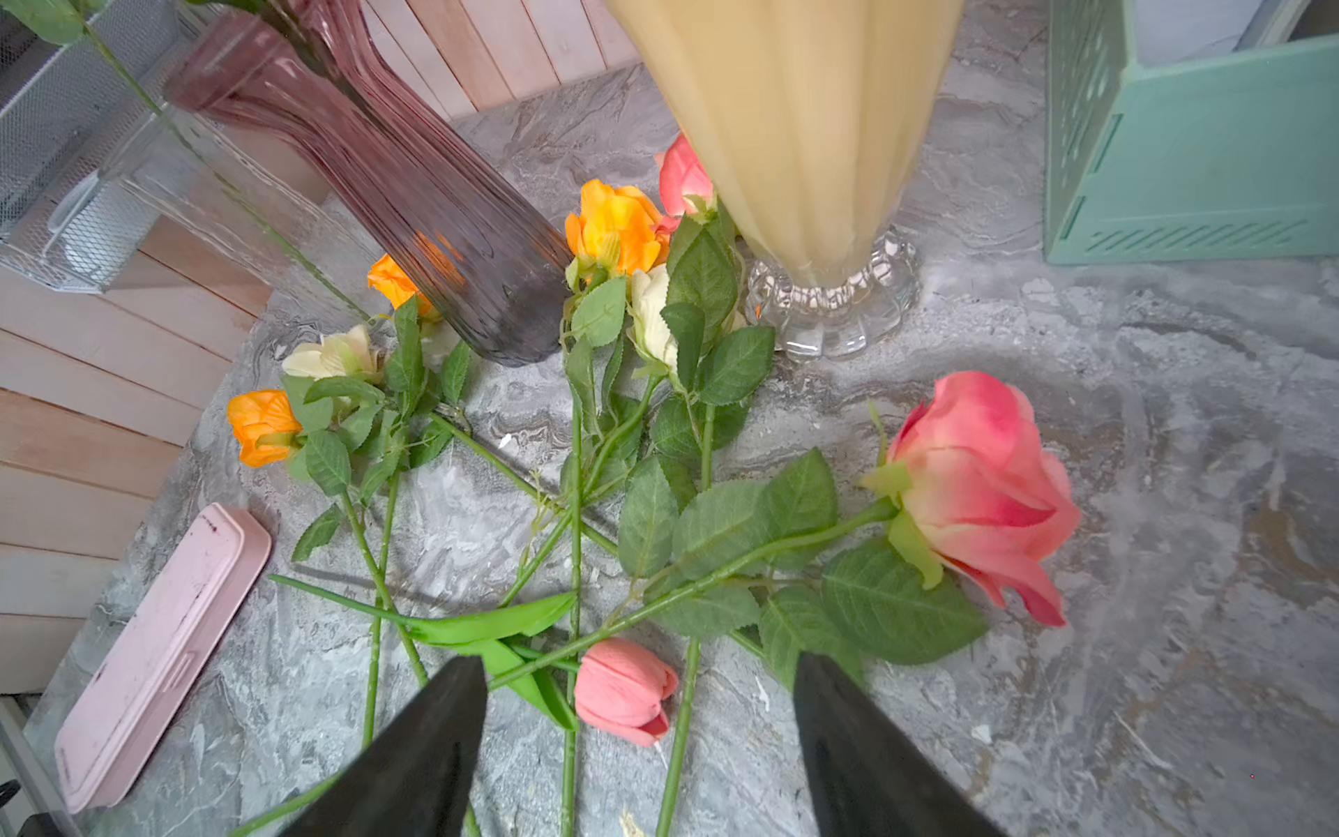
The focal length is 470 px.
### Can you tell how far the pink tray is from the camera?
13.8 inches

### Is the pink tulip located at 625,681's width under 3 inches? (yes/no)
yes

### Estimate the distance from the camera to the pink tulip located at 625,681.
8.2 inches

